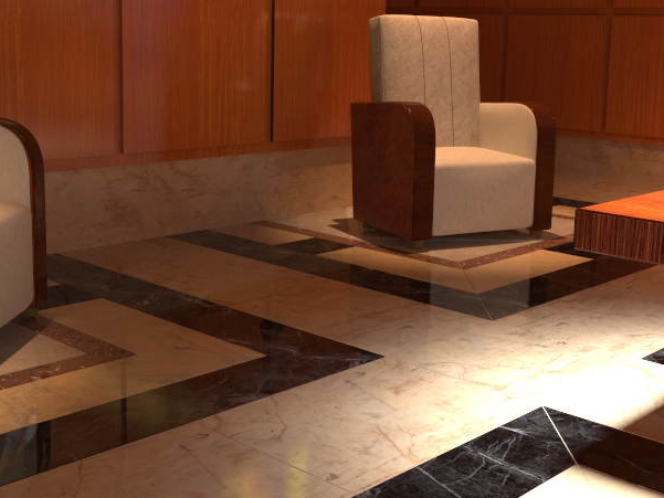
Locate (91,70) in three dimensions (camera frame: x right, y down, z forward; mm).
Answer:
(-922, -688, 3776)

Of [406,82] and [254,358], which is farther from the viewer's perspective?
[406,82]

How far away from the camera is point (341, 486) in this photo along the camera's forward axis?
1.93m

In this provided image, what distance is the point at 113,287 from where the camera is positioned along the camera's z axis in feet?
11.0

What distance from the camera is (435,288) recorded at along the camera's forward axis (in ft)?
11.2

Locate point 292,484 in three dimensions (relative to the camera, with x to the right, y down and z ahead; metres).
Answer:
(-0.08, 0.46, 1.94)

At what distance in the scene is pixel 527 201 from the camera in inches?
166

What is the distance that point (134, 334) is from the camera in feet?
9.40

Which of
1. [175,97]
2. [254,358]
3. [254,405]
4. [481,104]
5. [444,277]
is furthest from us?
[481,104]

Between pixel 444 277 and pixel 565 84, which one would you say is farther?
pixel 565 84

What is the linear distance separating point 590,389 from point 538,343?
14.6 inches

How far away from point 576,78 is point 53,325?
14.4 ft

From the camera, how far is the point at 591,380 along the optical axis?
2.53 m

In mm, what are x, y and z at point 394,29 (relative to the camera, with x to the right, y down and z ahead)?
(280, -978, 4299)

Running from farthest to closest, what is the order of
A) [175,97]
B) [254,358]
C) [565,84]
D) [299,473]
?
[565,84] → [175,97] → [254,358] → [299,473]

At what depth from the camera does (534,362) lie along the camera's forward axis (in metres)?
2.66

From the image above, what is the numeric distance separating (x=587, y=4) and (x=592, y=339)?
3.93 m

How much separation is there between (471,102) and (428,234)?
82 cm

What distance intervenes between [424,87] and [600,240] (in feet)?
8.36

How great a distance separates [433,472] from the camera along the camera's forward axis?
1997 millimetres

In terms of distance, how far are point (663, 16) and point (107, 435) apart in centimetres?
487

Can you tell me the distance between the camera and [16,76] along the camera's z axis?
357 centimetres

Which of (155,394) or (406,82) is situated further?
(406,82)
